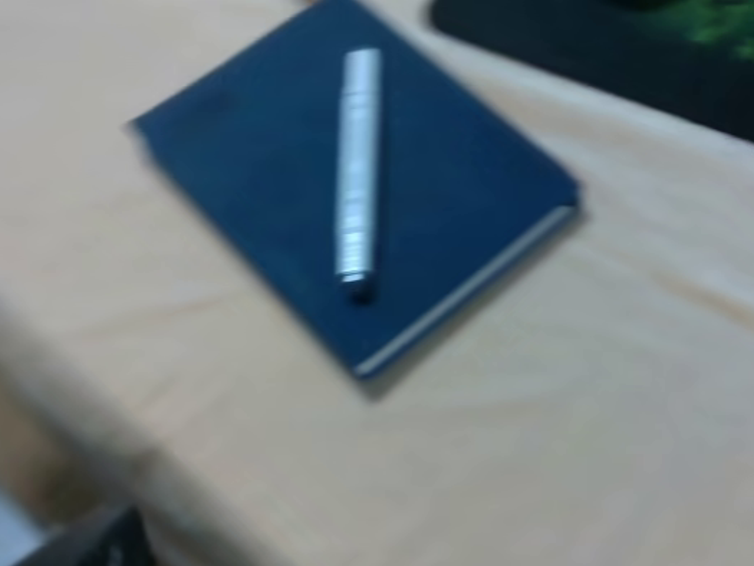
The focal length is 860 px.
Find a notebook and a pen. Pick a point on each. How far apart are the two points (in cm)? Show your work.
Notebook: at (473, 196), depth ≈ 44.2 cm
Pen: at (358, 141), depth ≈ 44.9 cm
Gap in the image plane ≈ 6.6 cm
Depth gap = 44.9 - 44.2 = 0.7 cm
Distance = √(gap in the image plane² + depth gap²) = √(6.6² + 0.7²) = 6.6 cm
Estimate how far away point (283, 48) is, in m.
0.498
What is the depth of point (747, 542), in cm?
36.8
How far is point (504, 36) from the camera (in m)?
0.503
